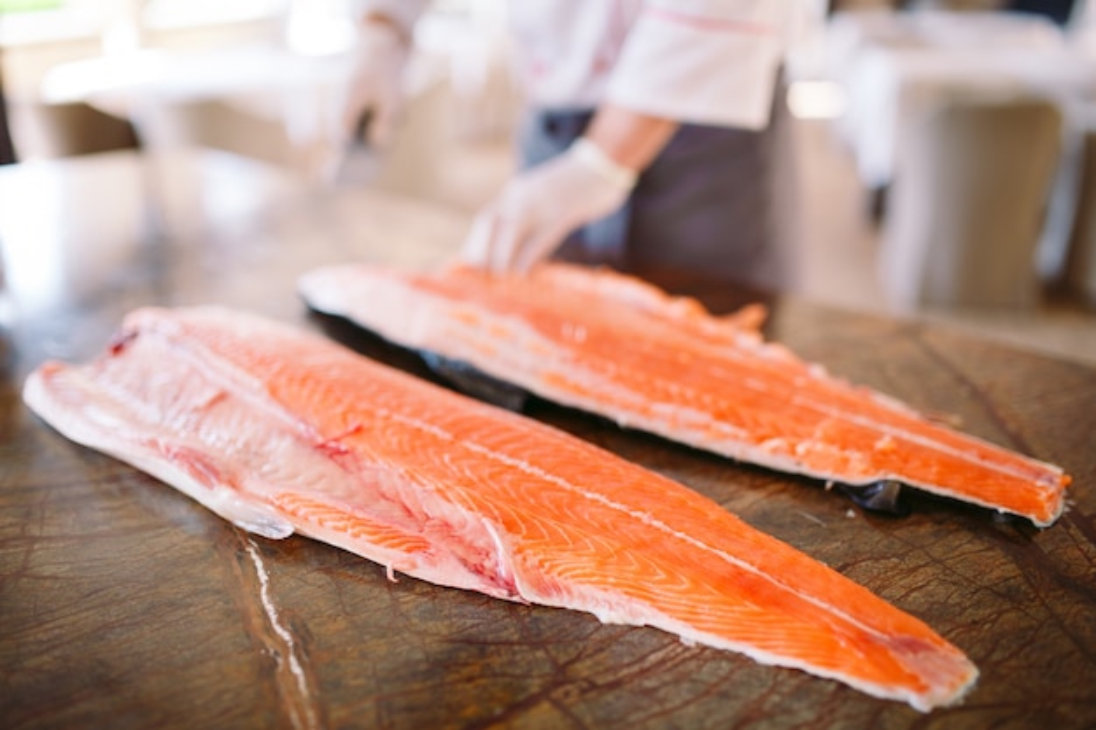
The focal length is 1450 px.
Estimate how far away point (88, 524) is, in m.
0.972
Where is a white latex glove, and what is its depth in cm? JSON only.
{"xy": [547, 209], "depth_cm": 124.5}
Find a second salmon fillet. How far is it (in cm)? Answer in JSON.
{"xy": [678, 375], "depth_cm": 108.8}
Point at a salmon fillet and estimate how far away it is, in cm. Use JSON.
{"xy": [471, 498], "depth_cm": 96.8}
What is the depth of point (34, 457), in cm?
103.8
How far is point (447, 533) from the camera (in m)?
0.949
